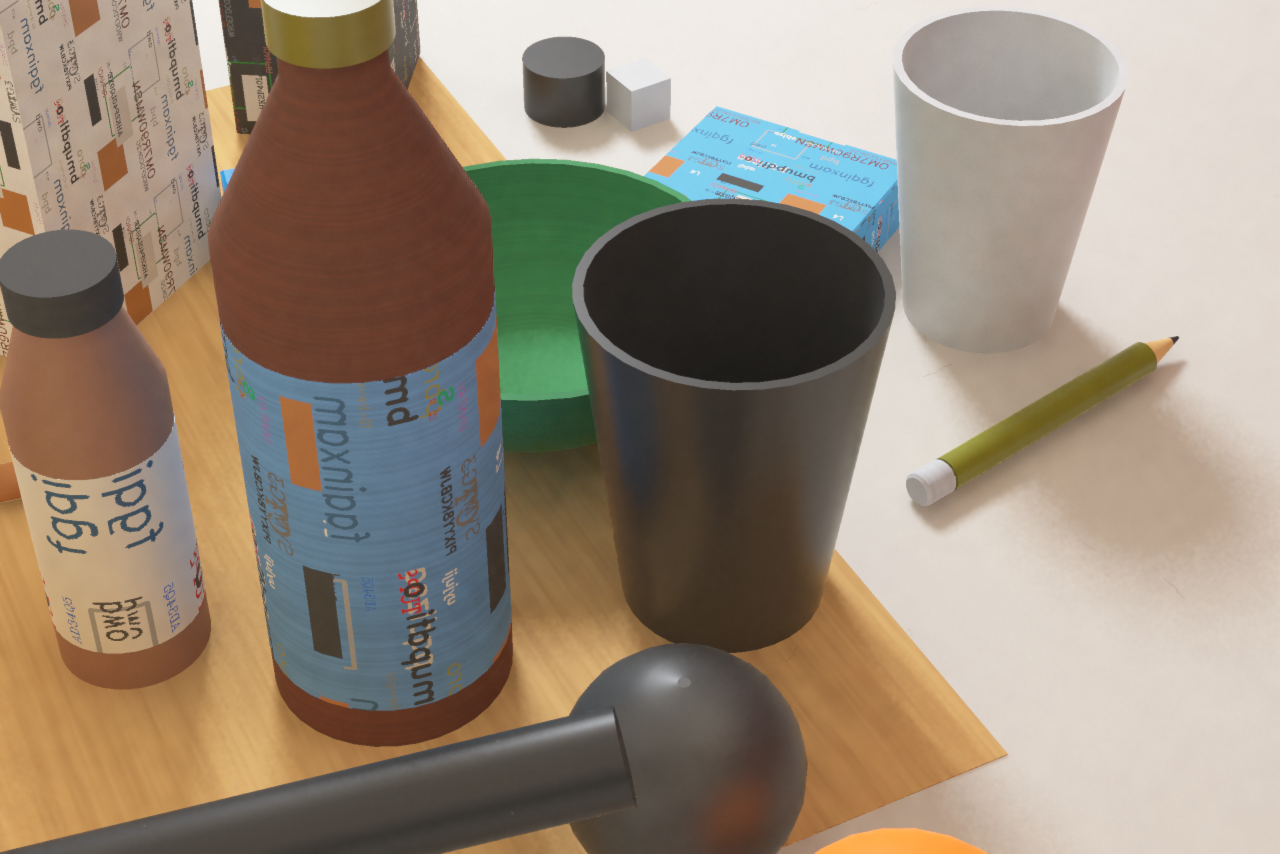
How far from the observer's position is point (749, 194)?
0.77 m

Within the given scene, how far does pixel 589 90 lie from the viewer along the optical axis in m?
0.84

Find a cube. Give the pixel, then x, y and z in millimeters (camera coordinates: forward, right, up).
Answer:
(638, 94), at (838, -1, 131)

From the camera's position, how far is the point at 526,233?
0.75m

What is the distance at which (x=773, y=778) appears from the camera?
20.72 inches

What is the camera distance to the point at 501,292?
747 mm

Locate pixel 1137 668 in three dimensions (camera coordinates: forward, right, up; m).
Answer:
(0.623, 0.146, -0.071)

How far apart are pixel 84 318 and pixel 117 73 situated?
0.590ft

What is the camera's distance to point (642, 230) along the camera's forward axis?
23.85 inches

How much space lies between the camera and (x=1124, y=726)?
1.986 ft

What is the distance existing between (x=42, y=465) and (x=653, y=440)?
6.37 inches

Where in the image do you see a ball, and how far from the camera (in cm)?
(698, 755), 51.9 cm

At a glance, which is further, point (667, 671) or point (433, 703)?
point (433, 703)

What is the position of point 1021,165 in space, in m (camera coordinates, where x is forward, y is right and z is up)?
(0.677, 0.122, 0.083)

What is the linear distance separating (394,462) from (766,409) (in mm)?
97

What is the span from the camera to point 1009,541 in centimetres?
66.4

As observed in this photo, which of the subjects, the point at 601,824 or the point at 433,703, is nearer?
the point at 601,824

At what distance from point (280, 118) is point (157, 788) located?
201mm
